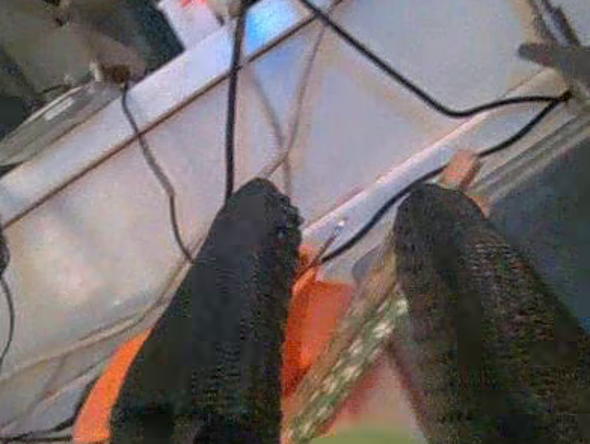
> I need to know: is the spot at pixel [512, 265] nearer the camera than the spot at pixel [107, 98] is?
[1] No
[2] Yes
[2]
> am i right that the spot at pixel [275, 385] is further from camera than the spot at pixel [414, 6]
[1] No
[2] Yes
[1]
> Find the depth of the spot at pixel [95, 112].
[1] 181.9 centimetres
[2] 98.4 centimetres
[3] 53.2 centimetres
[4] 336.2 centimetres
[3]
